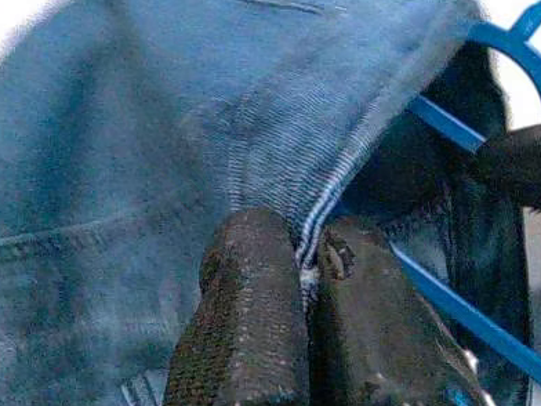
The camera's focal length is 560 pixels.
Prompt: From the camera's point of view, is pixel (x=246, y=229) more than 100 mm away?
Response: No

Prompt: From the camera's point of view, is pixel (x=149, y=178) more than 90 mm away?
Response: Yes

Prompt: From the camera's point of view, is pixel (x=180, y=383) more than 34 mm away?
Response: Yes

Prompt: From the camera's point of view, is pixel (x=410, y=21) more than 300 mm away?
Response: No

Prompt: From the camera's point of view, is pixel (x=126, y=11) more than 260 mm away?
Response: No

